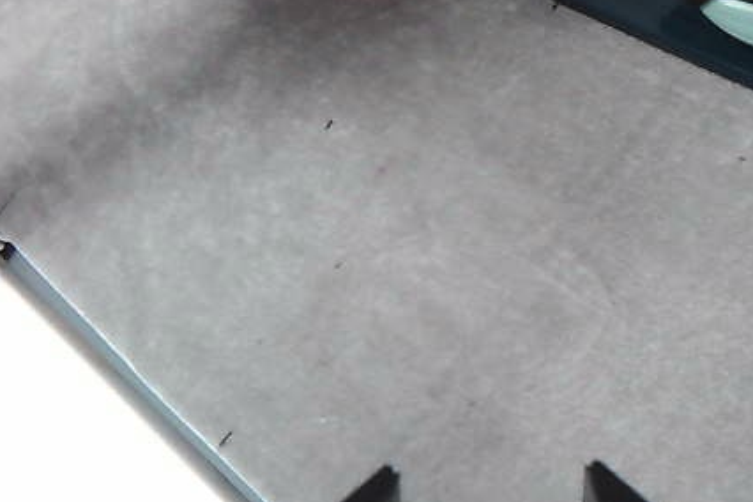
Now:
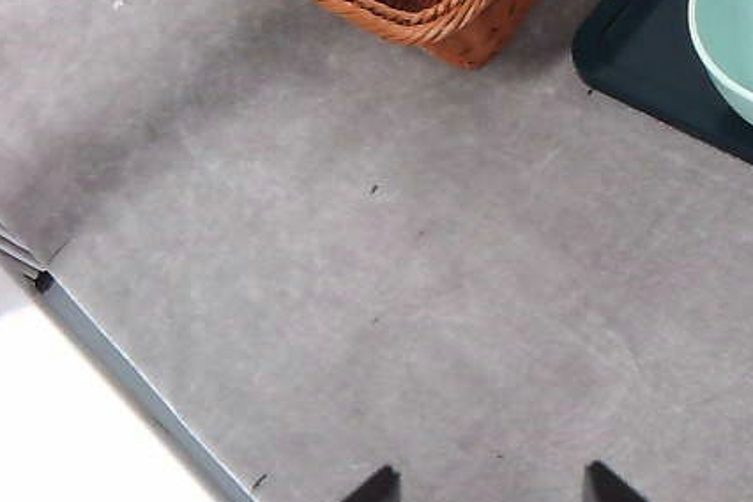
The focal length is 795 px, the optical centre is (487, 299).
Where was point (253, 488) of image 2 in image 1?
[220, 445]
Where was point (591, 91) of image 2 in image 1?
[556, 5]
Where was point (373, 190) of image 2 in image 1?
[328, 125]
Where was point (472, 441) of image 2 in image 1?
[443, 388]
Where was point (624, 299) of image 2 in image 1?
[596, 232]
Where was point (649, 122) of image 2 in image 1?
[618, 38]
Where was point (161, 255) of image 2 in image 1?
[111, 205]
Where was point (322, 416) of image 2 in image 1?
[287, 368]
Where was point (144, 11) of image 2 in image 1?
out of view
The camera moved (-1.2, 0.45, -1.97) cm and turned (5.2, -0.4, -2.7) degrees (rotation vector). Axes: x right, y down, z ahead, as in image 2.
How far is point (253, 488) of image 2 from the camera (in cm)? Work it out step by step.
Match in image 1: (220, 445)
Lens distortion: small
Without the rotation = (220, 445) rotated by (-5.2, 0.4, 2.7) degrees = (212, 508)
Shift in x = 212 - 253 = -41 px
Pixels from centre = 212 - 487 = -275 px
Depth = (focal length · move right - pixels from centre · move ahead) / shift = (795 · (-1.2) - (-275) · (-1.97)) / (-41) = (-954 - 541.75) / (-41) = -1495.75 / (-41) = 36.5 cm
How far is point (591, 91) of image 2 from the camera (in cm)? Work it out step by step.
Match in image 1: (556, 5)
Lens distortion: small
Without the rotation = (556, 5) rotated by (-5.2, 0.4, 2.7) degrees = (571, 88)
Shift in x = 571 - 591 = -20 px
Pixels from centre = 571 - 487 = 84 px
Depth = (focal length · move right - pixels from centre · move ahead) / shift = (795 · (-1.2) - 84 · (-1.97)) / (-20) = (-954 - (-165.48)) / (-20) = -788.52 / (-20) = 39.4 cm
